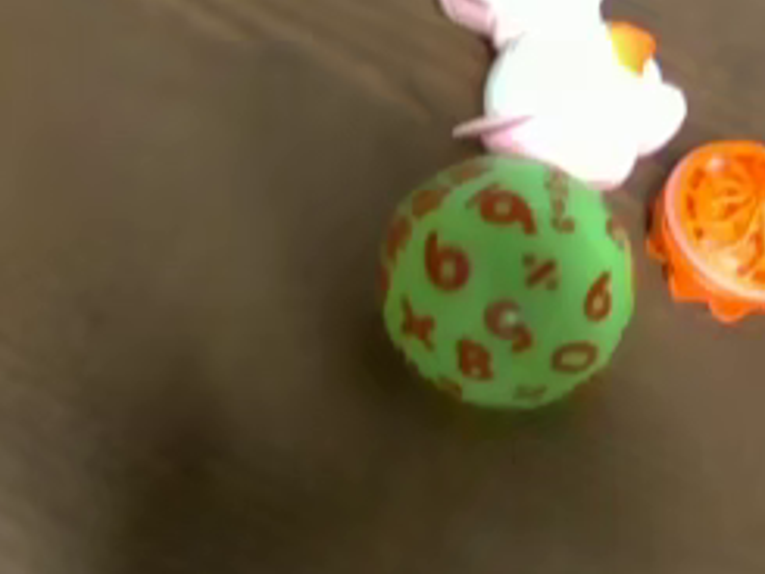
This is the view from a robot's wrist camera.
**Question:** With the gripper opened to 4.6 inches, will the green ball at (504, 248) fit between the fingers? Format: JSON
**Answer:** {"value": true}

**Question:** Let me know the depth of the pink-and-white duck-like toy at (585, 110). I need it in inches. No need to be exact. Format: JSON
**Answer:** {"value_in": 11}

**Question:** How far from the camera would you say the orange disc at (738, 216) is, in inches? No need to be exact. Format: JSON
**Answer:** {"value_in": 12}

